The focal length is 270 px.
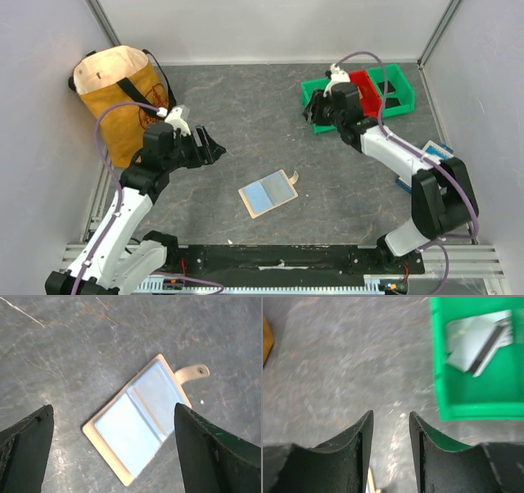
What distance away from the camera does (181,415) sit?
132mm

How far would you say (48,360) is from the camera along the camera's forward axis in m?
0.299

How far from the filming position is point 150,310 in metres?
0.380

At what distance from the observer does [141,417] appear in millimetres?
367

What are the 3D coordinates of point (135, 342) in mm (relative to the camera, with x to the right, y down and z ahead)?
(6, -73, 366)

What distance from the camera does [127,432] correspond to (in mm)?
354

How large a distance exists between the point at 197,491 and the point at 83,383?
236 millimetres

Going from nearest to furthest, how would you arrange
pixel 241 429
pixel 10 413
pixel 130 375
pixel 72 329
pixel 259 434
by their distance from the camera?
pixel 10 413
pixel 72 329
pixel 130 375
pixel 241 429
pixel 259 434

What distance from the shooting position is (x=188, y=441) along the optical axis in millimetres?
120

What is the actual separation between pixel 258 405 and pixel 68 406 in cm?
39.0

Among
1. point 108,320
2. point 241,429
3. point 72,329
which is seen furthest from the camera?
point 241,429

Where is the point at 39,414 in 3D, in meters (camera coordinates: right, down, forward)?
(-0.043, 0.009, 0.125)

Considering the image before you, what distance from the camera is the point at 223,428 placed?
47.6cm

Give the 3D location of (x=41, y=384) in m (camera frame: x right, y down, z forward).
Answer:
(-0.100, -0.012, 0.295)

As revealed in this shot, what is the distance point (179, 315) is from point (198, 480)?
34.6 cm

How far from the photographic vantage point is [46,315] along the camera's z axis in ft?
0.969

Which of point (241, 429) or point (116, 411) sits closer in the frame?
point (116, 411)

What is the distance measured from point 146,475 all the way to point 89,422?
0.119 m

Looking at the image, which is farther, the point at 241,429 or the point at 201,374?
the point at 241,429

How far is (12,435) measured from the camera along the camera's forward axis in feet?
0.317

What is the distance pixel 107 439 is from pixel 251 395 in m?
0.321

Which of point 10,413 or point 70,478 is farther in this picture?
point 70,478

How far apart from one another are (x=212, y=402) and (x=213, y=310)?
0.157m
